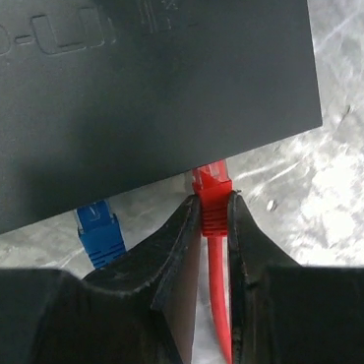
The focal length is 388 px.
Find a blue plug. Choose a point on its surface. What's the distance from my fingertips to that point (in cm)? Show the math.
Where the fingertips would meet: at (212, 202), depth ≈ 14.9 cm
Blue plug: at (98, 227), depth ≈ 13.1 cm
Ahead = object depth − fingertip depth = 13.1 − 14.9 = -1.8 cm
Right of the fingertips ≈ -3.8 cm
Down from the fingertips ≈ 0.7 cm
Straight-line distance = √(ahead² + right² + down²) = √((-1.8)² + (-3.8)² + 0.7²) = 4.3 cm
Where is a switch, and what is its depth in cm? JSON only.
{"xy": [101, 48], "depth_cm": 10.7}
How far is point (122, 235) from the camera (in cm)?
14.9
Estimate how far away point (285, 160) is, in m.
0.17
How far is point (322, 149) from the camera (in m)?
0.18
